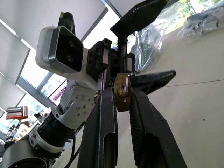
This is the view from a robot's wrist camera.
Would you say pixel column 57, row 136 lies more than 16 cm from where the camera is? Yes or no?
yes

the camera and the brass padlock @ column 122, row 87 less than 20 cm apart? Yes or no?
yes

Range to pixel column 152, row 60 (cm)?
54.0 cm

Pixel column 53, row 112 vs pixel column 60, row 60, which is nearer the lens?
pixel column 60, row 60

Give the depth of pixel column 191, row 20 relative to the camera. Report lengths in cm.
44.9 cm

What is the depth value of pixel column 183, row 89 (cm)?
32.3 cm

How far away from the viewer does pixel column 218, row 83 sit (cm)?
25.9 cm

